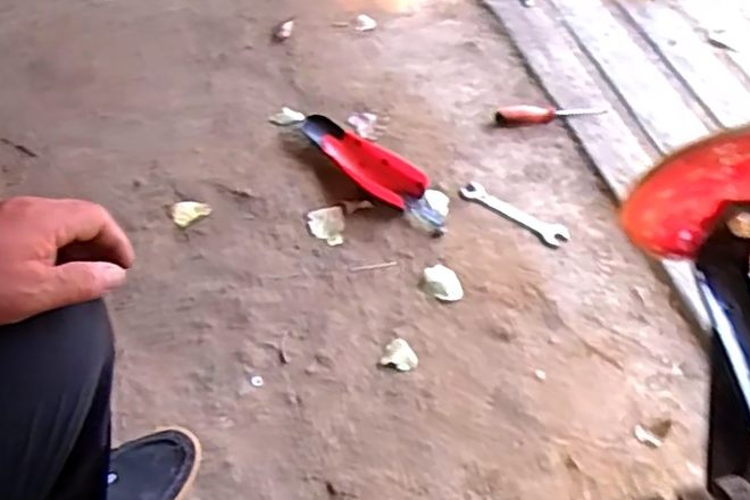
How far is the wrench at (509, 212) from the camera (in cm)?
121.7
